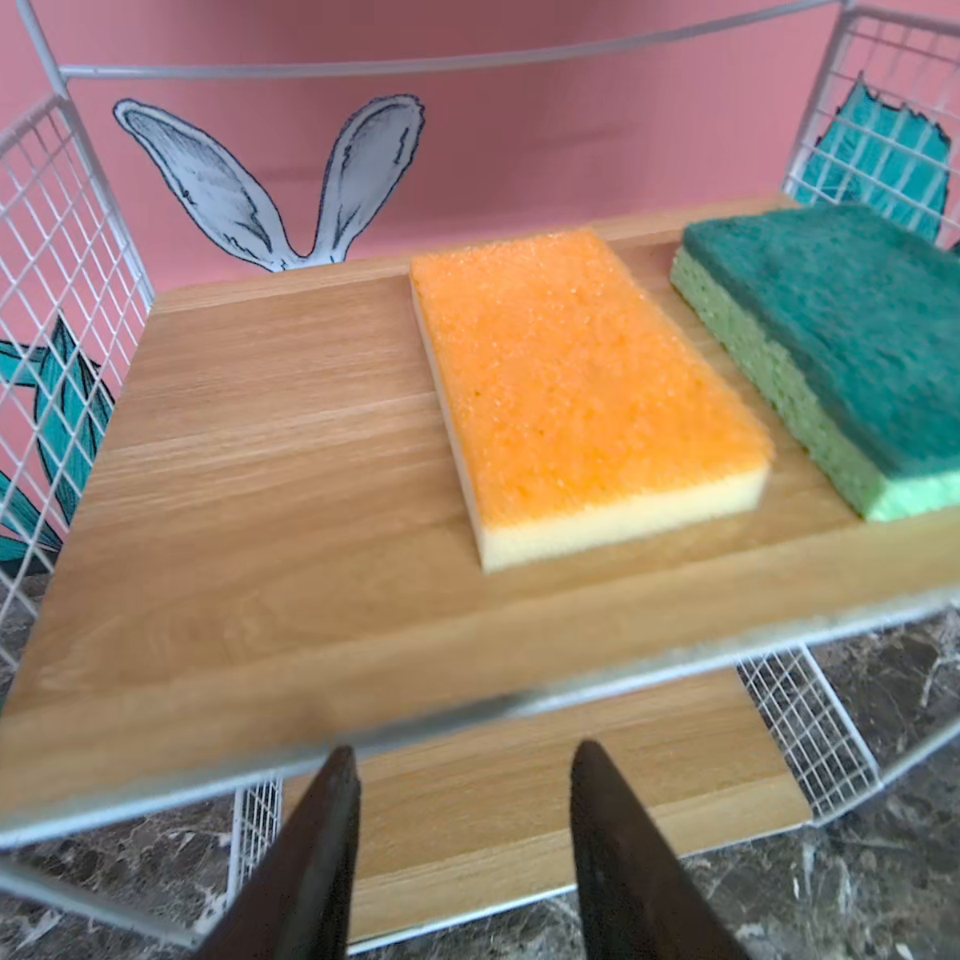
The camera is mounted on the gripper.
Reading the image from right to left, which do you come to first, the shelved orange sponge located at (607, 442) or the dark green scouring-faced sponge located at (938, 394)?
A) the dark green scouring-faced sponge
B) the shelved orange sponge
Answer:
A) the dark green scouring-faced sponge
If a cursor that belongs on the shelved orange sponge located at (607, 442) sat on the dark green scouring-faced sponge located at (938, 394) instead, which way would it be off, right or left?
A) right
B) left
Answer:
A) right
